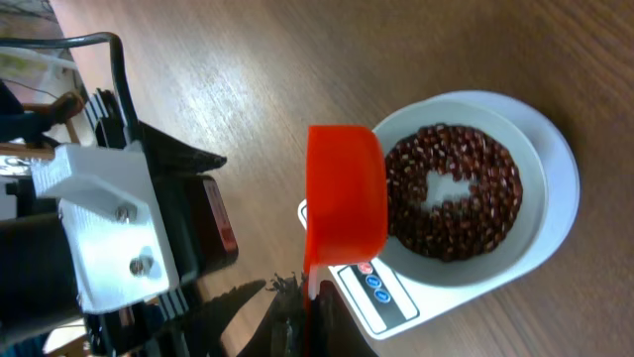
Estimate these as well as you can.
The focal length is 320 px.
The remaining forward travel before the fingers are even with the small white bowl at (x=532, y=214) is 0.095 metres.
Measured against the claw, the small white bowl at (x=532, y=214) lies right.
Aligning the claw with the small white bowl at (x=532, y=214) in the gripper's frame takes 0.131 metres to the right and 0.029 metres down.
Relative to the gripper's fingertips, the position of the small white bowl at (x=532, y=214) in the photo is higher.
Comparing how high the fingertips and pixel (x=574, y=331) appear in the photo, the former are higher.
